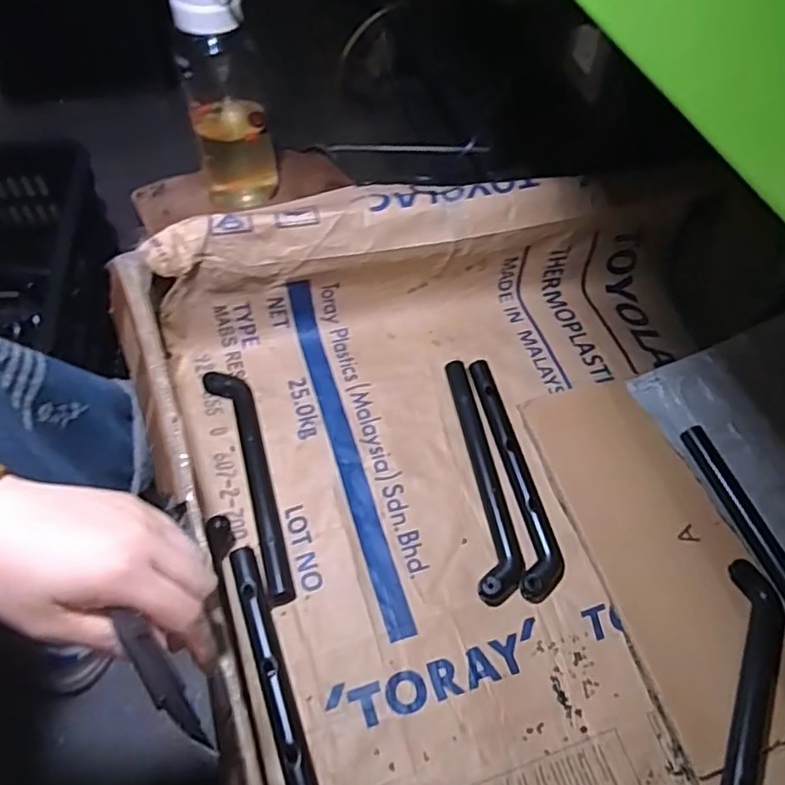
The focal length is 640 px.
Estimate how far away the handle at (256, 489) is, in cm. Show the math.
Edge pixels: (223, 373), (293, 600)
Physical size ≈ 22.4 cm
Size in pixels = √((293 - 223)² + (600 - 373)²) = 238 px
Depth = focal length · physical size / size in pixels = 640 · 22.4 / 238 = 60.2 cm
